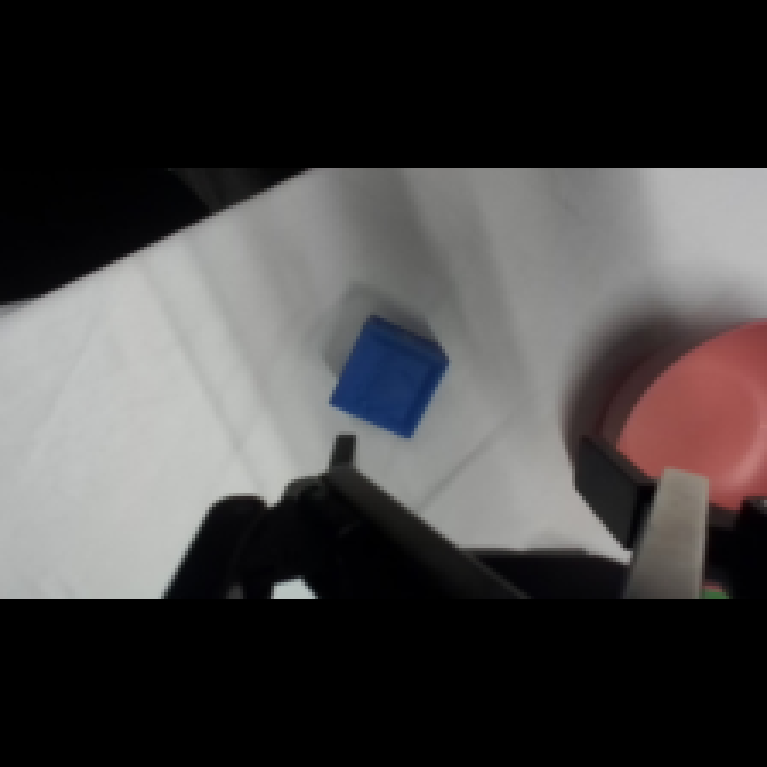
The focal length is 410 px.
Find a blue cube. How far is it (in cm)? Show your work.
Pixel: (388, 378)
Opposite edges: (349, 359), (434, 396)
Size in pixels = sqrt((434 - 349)**2 + (396 - 359)**2) = 93 px
Physical size ~ 5.6 cm
Depth = focal length * physical size / size in pixels = 410 * 5.6 / 93 = 24.7 cm
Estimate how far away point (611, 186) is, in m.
0.267
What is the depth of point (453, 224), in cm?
27.6
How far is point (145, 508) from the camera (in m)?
0.335
